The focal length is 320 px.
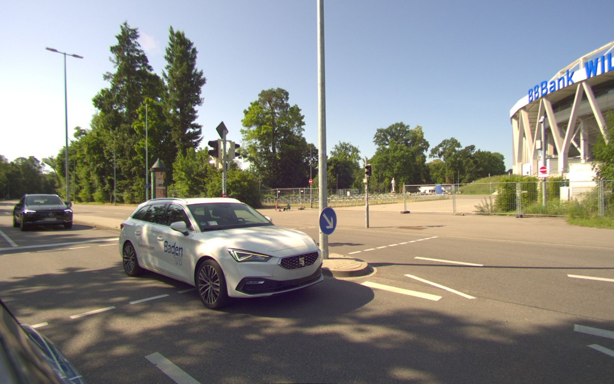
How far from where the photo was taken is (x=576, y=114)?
61.7 m

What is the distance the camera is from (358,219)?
67.3ft

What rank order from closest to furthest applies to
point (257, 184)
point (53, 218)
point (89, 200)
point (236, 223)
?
point (236, 223)
point (53, 218)
point (257, 184)
point (89, 200)

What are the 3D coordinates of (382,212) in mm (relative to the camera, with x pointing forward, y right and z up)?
(24807, 6243, -1627)

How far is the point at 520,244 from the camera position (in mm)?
10184

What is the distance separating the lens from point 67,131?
24462 millimetres

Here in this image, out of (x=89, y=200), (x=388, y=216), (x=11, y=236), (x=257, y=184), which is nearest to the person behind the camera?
(x=11, y=236)

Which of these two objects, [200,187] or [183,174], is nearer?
[200,187]

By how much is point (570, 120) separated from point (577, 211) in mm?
61554

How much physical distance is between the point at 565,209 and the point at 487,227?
6861mm

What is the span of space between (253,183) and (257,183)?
24.2 inches

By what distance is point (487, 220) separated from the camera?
17.2m

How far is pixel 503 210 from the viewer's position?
2069 centimetres

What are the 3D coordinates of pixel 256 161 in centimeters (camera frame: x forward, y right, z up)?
(6293, -906, 573)

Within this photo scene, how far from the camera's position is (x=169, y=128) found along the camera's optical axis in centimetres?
4833

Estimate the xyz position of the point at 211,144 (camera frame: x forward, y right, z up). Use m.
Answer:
(9.79, -2.78, 1.40)

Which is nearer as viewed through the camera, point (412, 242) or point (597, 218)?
point (412, 242)

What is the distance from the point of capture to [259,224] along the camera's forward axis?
5.42m

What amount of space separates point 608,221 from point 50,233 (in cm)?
2427

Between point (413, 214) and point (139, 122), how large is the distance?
1817 inches

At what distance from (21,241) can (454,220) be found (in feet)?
63.1

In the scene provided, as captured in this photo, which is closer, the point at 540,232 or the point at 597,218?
the point at 540,232

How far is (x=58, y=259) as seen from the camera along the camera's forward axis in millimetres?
7419
